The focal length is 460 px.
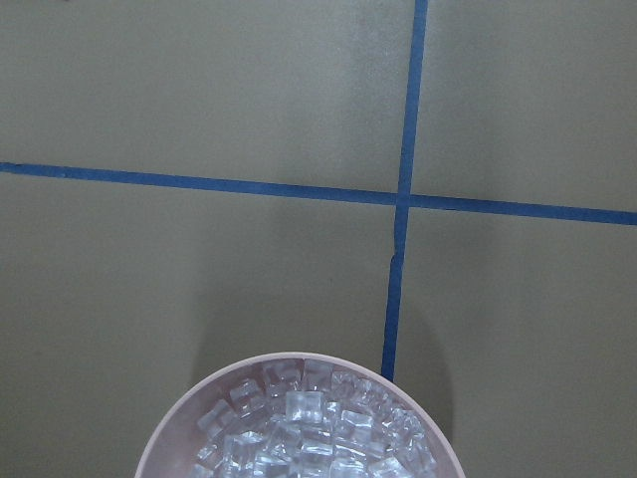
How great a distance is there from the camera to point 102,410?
378 millimetres

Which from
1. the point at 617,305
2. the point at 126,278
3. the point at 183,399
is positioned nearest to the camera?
the point at 183,399

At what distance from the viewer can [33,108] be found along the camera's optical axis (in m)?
0.40

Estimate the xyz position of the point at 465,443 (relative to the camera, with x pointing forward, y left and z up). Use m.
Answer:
(0.349, -0.110, -0.156)

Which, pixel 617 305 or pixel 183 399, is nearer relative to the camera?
pixel 183 399

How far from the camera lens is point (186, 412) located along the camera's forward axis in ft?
0.95

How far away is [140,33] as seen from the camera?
1.310 feet

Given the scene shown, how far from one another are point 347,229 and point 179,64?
0.664 ft

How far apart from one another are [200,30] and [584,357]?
0.41 metres

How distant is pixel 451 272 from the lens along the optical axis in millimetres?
359

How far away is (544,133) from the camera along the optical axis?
36.0 cm

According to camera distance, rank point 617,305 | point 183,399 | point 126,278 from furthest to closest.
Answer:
point 126,278
point 617,305
point 183,399

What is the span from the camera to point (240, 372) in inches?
11.44

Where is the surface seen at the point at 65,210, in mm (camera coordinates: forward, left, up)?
(394, 218, 23)

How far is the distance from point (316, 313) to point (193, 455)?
5.24 inches

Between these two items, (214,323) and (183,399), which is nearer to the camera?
(183,399)

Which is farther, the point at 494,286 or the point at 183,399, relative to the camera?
the point at 494,286

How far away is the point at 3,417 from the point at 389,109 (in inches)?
16.26

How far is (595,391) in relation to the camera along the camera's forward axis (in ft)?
1.13

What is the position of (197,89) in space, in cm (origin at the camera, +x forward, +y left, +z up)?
(39.0, 10.4, 12.6)

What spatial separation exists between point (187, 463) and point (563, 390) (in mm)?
279

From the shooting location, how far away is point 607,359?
1.128 feet

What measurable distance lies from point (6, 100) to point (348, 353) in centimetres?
37.2
